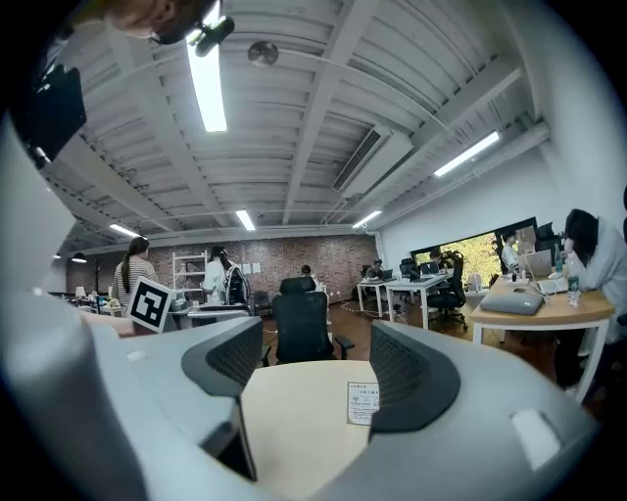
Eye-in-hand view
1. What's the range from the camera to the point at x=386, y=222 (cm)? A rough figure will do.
414
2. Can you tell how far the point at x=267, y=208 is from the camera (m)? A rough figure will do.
3.64
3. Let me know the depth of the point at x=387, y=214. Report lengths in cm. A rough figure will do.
397
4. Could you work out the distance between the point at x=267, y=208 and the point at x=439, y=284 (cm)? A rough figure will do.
397
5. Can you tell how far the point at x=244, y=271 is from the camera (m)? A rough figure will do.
3.99
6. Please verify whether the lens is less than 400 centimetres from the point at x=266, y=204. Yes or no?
yes
